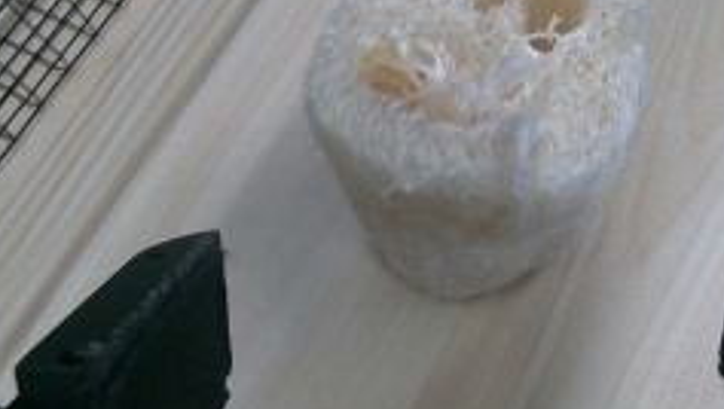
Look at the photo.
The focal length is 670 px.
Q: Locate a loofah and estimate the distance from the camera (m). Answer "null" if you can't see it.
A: (475, 105), 0.109 metres
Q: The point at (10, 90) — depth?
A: About 0.212 metres
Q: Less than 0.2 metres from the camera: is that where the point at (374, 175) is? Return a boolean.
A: True
